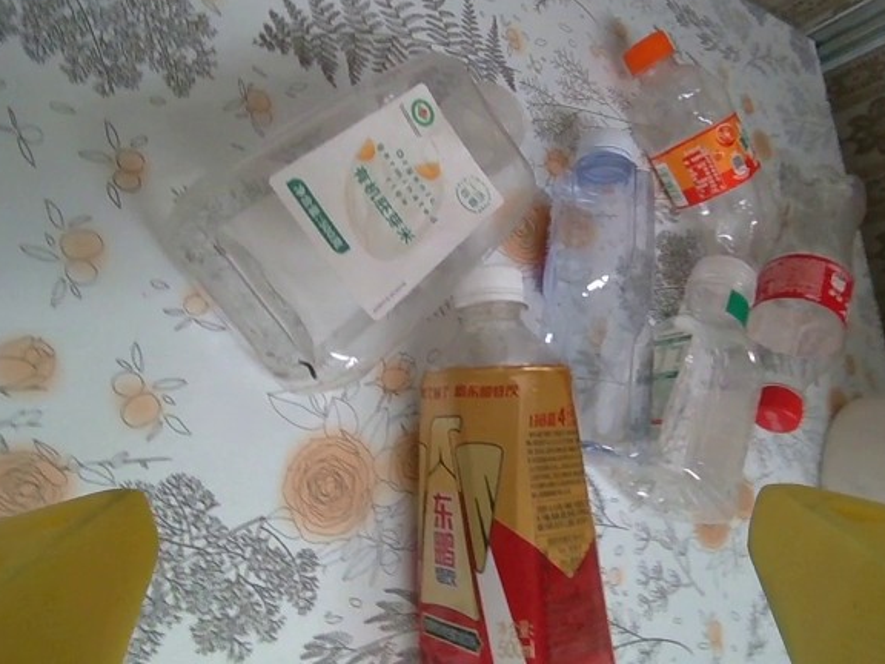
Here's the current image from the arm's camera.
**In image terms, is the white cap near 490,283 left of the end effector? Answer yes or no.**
no

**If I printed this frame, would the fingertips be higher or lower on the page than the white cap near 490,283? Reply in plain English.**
In the frame, the fingertips appear lower than the white cap near 490,283.

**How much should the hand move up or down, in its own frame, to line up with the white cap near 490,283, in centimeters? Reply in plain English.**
For the arm to point straight at the white cap near 490,283, its up/down shift in the tool frame is 3.5 centimeters down.

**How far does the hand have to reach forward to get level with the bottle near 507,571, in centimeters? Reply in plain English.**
Projected onto the approach axis, the distance from the fingertips to the bottle near 507,571 comes to 7.6 centimeters.

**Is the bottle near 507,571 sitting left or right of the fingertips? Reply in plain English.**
In the photo, the bottle near 507,571 is found to the right of the gripper.

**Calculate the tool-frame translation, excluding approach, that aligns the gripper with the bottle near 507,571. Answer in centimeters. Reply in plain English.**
The in-plane displacement from the gripper axis to the bottle near 507,571 amounts to 2.1 centimeters right and 10.5 centimeters down.

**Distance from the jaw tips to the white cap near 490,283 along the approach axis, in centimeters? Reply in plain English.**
Only counting the approach direction, the white cap near 490,283 is forward of the fingertip plane by 16.3 centimeters.

